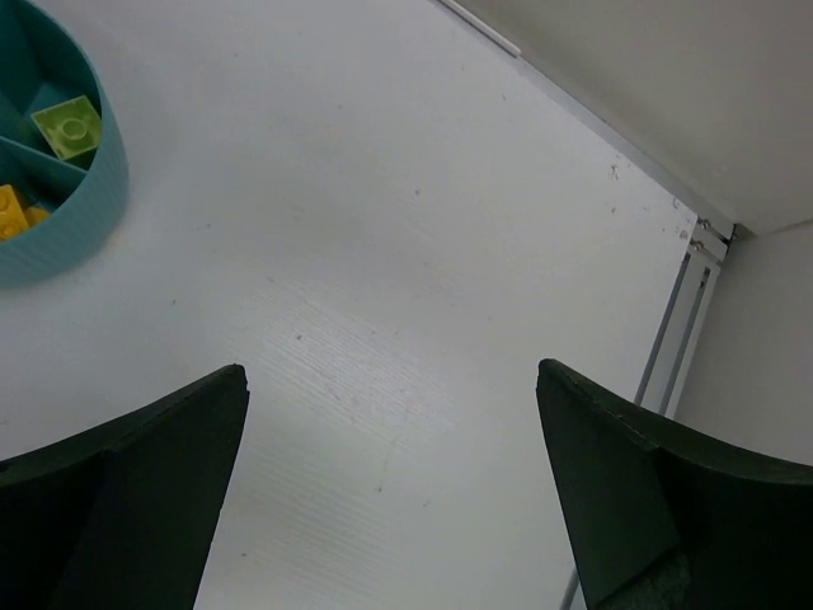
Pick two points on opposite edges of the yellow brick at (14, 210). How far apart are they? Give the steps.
Real size: about 2.4 cm
Opposite edges: (14, 189), (14, 235)
Size in pixels = 235 - 189 = 46 px
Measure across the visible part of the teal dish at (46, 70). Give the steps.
Real size: about 12.9 cm
Opposite edges: (64, 31), (64, 270)
Size in pixels = 270 - 31 = 239 px
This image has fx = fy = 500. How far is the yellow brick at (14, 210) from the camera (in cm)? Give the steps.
Depth = focal length * real size / size in pixels = 500 * 2.4 / 46 = 26.1 cm
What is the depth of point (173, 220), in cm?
34.7
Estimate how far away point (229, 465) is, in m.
0.13
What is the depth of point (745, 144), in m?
0.47
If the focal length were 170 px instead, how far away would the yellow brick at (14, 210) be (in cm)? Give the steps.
Depth = focal length * real size / size in pixels = 170 * 2.4 / 46 = 8.9 cm
